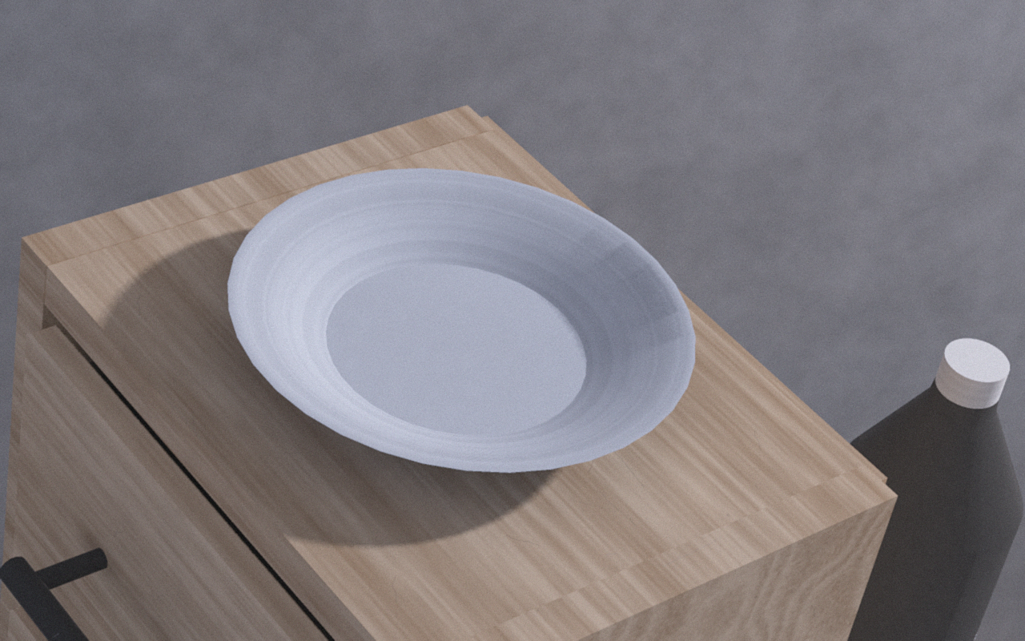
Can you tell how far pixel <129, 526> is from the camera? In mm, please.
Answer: 901
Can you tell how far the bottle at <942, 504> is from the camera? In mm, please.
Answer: 1187
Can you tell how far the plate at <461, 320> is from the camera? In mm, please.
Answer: 931
